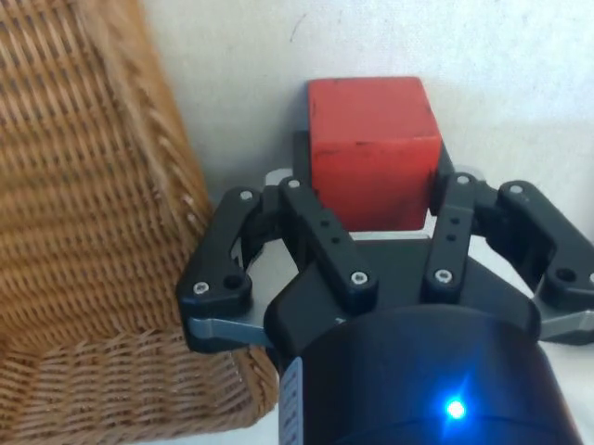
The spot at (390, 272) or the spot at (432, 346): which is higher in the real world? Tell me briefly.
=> The spot at (432, 346) is higher.
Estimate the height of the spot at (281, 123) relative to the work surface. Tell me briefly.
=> Its height is 0.000 m.
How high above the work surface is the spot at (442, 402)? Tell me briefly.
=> Its height is 0.167 m.
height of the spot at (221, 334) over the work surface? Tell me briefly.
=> Its height is 0.124 m.
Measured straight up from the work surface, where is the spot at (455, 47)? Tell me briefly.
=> Its height is 0.000 m.
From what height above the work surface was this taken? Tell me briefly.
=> It's 0.217 m up.
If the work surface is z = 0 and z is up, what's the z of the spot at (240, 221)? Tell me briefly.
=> Its height is 0.086 m.
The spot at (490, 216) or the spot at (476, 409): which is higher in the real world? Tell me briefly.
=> It's the spot at (476, 409).
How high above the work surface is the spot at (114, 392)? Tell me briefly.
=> Its height is 0.040 m.
